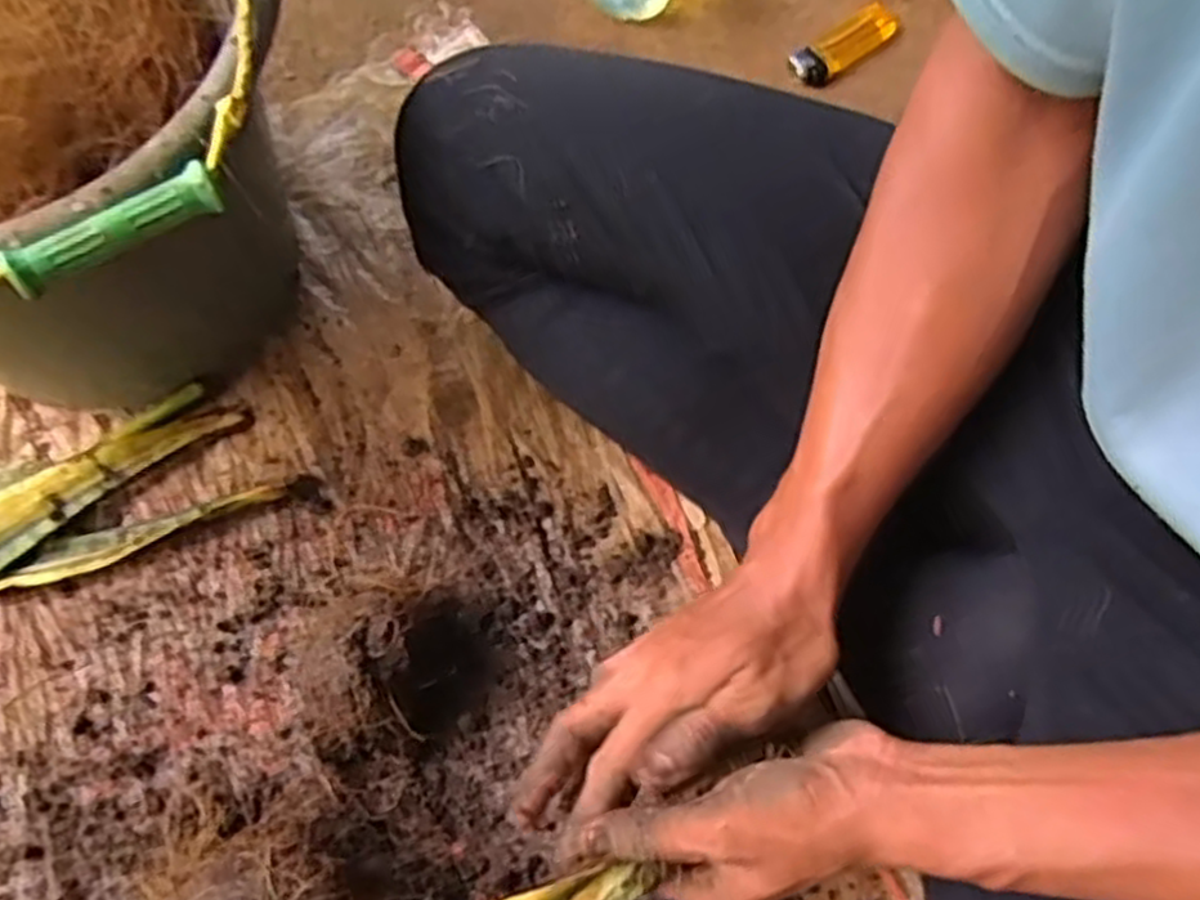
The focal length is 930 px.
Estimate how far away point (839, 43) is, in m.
0.618
